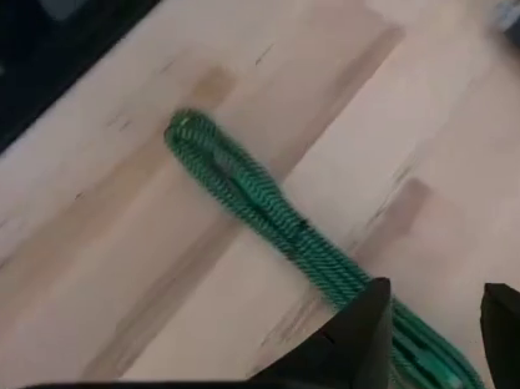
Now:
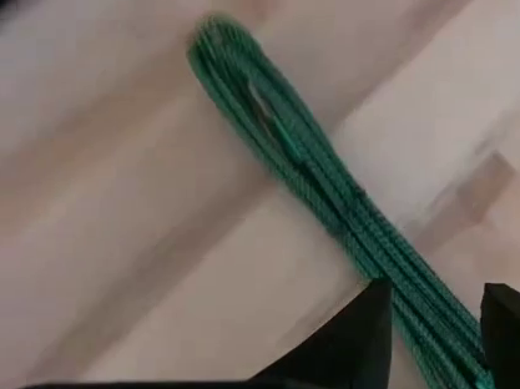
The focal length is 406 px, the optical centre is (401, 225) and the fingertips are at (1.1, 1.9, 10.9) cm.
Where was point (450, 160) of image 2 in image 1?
[377, 187]
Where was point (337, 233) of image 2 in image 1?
[291, 258]
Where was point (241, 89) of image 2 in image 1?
[208, 160]
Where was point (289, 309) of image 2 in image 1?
[263, 322]
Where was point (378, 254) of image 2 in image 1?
[327, 271]
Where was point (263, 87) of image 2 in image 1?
[225, 158]
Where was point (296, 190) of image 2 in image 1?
[257, 228]
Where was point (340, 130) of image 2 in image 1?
[289, 177]
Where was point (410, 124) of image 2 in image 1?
[342, 165]
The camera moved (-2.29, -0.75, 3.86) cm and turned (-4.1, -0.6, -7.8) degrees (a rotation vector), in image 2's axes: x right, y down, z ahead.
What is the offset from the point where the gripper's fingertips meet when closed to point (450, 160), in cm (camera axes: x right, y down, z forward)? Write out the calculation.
Same point in image 1: (377, 187)
Lens distortion: small
With the camera's turn undone = (377, 187) rotated by (4.1, 0.6, 7.8) degrees = (388, 155)
Disparity in x = 388 - 450 = -62 px
Pixels from centre = 388 - 401 = -13 px
Depth = (focal length * move right - pixels from centre * move ahead) / disparity = (406 * (-2.29) - (-13) * 3.86) / (-62) = (-929.74 - (-50.18)) / (-62) = -879.56 / (-62) = 14.2 cm
Right of the camera = (x - centre x) * depth / focal length = (450 - 401) * 14.2 / 406 = 1.7 cm
Down from the camera = (y - centre y) * depth / focal length = (160 - 225) * 14.2 / 406 = -2.3 cm
Offset = (right, down, depth) - fingertips = (1.7, -2.3, 14.2) - (1.1, 1.9, 10.9) = (0.6, -4.2, 3.3) cm
Between the fingers? no
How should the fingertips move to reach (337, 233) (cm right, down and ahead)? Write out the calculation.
Same point in image 1: (291, 258)
Lens distortion: small
With the camera's turn undone = (291, 258) rotated by (4.1, 0.6, 7.8) degrees = (294, 214)
Disparity in x = 294 - 337 = -43 px
Pixels from centre = 294 - 401 = -107 px
Depth = (focal length * move right - pixels from centre * move ahead) / disparity = (406 * (-2.29) - (-107) * 3.86) / (-43) = (-929.74 - (-413.02)) / (-43) = -516.72 / (-43) = 12.0 cm
Right of the camera = (x - centre x) * depth / focal length = (337 - 401) * 12.0 / 406 = -1.9 cm
Down from the camera = (y - centre y) * depth / focal length = (233 - 225) * 12.0 / 406 = 0.2 cm
Offset = (right, down, depth) - fingertips = (-1.9, 0.2, 12.0) - (1.1, 1.9, 10.9) = (-3.0, -1.7, 1.1) cm
Between the fingers? no
